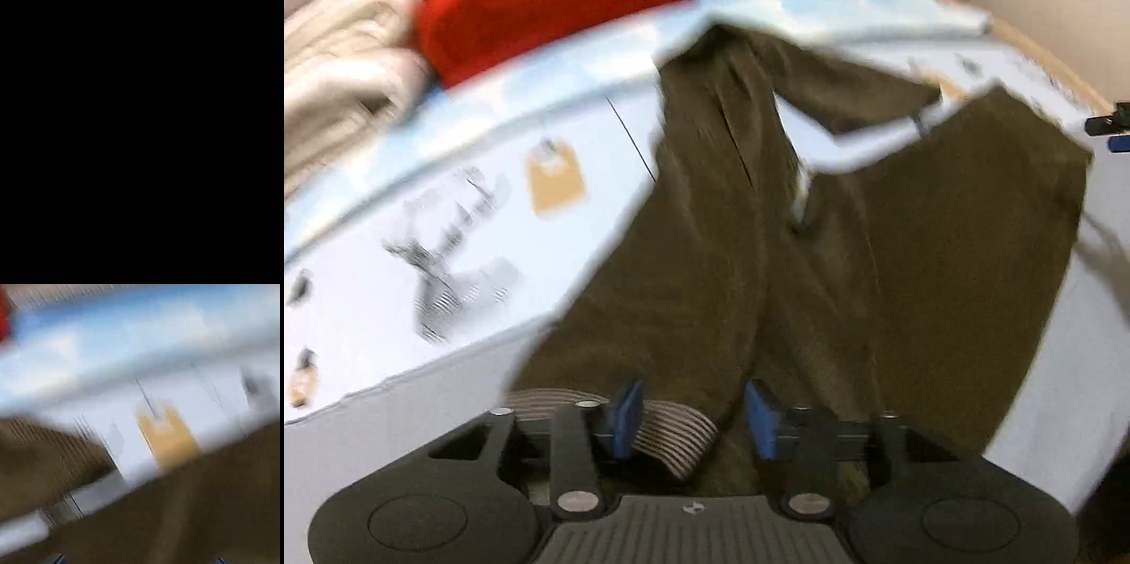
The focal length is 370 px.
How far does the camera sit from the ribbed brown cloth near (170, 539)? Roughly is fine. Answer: 329 millimetres.
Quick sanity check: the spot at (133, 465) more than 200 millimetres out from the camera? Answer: Yes.
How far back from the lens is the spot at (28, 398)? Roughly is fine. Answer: 607 millimetres.
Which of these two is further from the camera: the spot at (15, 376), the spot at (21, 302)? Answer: The spot at (21, 302).
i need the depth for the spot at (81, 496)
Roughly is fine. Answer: 399 millimetres.
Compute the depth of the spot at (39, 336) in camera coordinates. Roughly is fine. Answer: 816 millimetres.
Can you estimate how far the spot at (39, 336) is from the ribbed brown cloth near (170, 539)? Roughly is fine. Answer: 632 millimetres.
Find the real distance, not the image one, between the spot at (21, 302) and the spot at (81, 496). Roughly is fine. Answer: 1045 millimetres.
